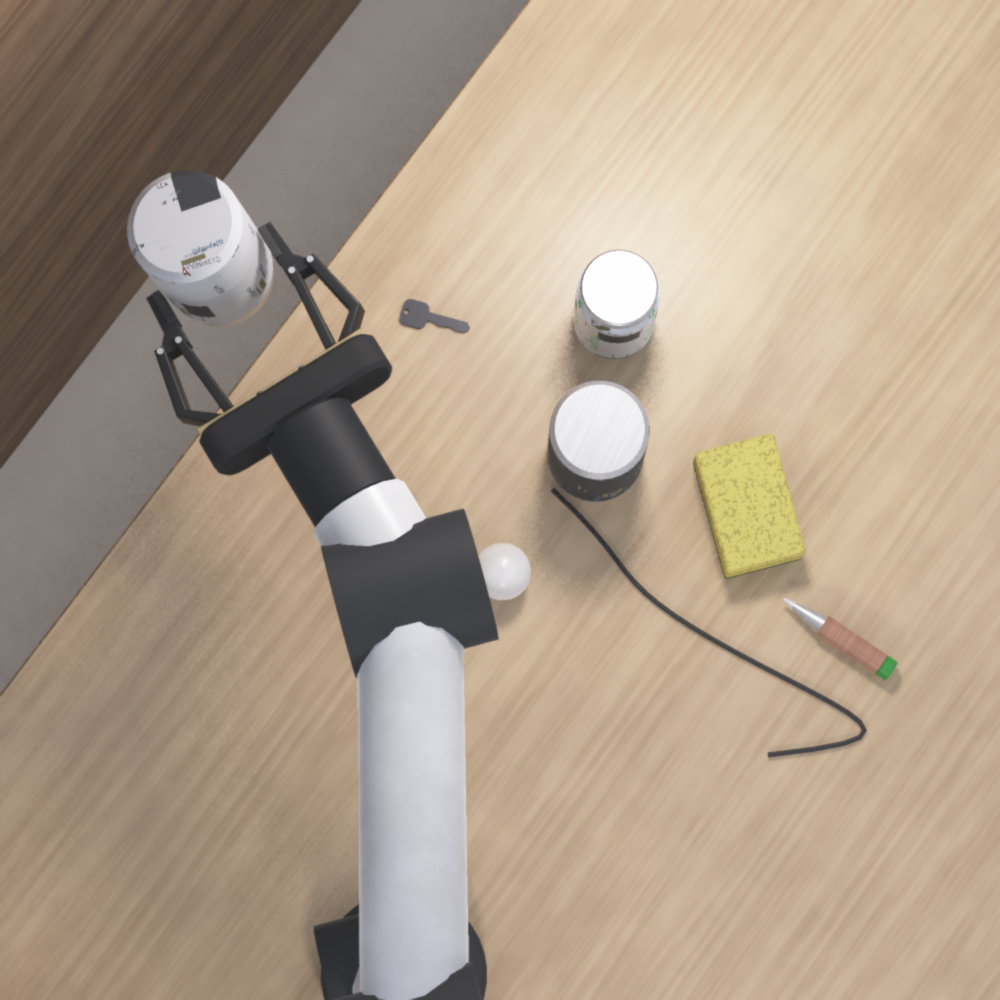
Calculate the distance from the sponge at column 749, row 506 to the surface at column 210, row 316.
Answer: 0.44 m.
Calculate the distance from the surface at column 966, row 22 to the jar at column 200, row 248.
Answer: 0.69 m.
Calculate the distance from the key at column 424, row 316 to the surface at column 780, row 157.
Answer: 0.31 m.
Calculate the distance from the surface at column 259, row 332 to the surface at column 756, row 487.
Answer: 0.84 m.
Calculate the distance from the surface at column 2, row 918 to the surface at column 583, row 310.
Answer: 0.63 m.
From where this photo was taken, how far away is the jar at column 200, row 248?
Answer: 2.22 m.
